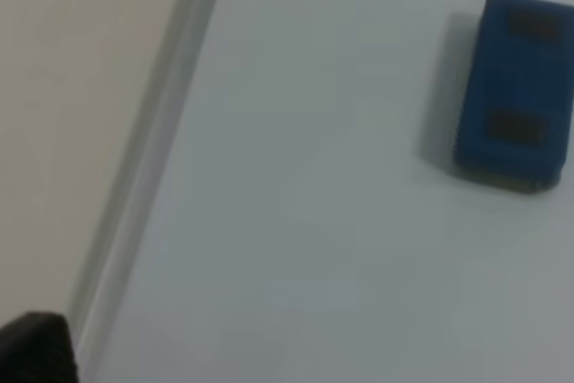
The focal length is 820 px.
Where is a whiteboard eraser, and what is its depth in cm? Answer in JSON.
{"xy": [520, 90], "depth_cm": 40.3}
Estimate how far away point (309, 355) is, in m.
0.358
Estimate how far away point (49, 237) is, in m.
0.395
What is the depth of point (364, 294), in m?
0.372
